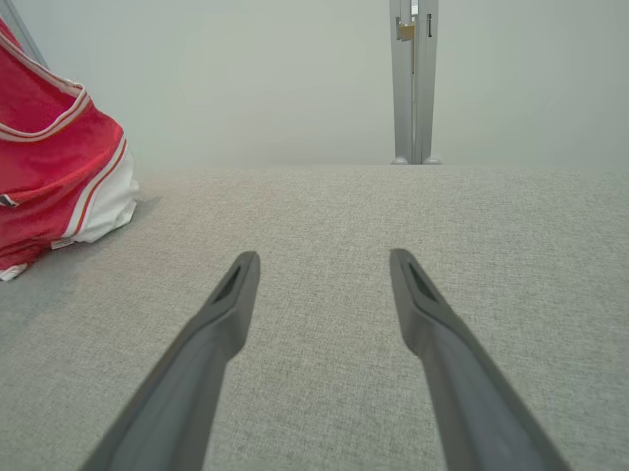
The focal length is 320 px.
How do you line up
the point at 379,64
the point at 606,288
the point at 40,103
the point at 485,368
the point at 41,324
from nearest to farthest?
1. the point at 485,368
2. the point at 606,288
3. the point at 41,324
4. the point at 40,103
5. the point at 379,64

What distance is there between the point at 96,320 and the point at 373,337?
0.24m

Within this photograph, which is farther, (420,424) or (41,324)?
(41,324)

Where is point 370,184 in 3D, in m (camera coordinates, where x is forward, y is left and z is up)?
(0.377, -0.065, 0.060)

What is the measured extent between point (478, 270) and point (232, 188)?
31.2 cm

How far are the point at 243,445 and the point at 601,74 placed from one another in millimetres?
706

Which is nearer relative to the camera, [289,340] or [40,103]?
[289,340]

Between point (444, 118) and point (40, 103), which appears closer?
point (40, 103)

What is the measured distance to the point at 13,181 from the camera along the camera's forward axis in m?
0.31

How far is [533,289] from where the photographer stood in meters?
0.22

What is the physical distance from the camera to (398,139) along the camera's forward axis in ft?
2.25

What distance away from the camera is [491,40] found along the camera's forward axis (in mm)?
528

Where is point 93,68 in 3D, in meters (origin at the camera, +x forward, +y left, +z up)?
(0.839, 0.595, 0.451)

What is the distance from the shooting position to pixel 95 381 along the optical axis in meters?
0.23

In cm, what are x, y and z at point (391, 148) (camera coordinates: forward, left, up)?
(70.3, -16.8, 19.1)

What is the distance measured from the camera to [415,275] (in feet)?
0.31

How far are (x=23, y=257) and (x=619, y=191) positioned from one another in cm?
63.1

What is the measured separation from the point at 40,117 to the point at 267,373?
35.4cm

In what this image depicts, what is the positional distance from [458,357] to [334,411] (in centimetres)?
13.6

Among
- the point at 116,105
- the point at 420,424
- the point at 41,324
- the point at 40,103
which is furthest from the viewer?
the point at 116,105

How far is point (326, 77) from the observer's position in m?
0.66

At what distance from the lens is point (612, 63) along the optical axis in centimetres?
48.8

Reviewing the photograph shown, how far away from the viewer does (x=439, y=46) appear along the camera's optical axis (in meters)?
0.56
